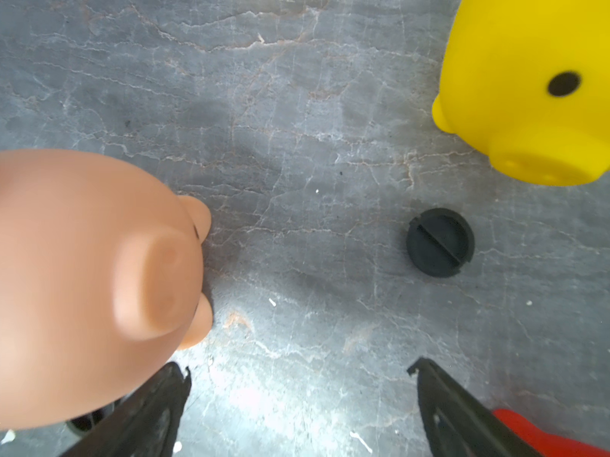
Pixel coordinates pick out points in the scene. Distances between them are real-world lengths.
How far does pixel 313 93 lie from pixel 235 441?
21.1 centimetres

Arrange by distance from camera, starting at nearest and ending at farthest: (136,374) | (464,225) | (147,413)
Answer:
(147,413)
(136,374)
(464,225)

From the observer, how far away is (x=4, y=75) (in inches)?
7.41

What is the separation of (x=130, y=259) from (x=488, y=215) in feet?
0.60

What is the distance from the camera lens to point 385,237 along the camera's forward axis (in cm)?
15.9

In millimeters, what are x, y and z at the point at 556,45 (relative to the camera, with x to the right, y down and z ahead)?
(78, -53, 81)

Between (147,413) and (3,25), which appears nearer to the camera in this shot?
(147,413)

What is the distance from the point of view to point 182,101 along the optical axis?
0.577 ft

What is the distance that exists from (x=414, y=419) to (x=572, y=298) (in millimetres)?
110

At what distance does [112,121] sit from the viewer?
0.18m

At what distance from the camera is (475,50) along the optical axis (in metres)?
0.11

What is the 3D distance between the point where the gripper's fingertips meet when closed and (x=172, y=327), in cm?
5.1

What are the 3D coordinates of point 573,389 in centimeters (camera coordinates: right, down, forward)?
(14.9, 8.3, 14.6)

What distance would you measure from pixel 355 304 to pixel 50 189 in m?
0.15

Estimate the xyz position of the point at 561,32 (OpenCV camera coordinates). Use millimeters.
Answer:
(77, -55, 79)

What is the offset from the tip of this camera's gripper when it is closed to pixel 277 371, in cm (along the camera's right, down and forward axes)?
(-1.5, 3.2, 6.3)

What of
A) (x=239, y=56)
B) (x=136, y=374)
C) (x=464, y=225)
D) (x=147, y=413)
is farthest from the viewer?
(x=239, y=56)

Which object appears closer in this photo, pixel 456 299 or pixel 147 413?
pixel 147 413

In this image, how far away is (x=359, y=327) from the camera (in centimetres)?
15.7

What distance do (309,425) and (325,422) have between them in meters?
0.01

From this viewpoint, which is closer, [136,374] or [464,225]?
[136,374]

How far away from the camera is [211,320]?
161 mm

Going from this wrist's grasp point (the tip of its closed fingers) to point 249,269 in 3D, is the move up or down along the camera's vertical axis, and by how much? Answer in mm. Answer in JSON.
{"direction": "up", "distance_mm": 26}

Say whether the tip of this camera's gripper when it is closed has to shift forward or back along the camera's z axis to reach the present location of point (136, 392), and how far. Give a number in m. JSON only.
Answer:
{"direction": "back", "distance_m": 0.021}

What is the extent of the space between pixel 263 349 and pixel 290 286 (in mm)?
40

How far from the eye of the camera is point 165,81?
7.00 inches

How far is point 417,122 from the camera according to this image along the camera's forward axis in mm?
163
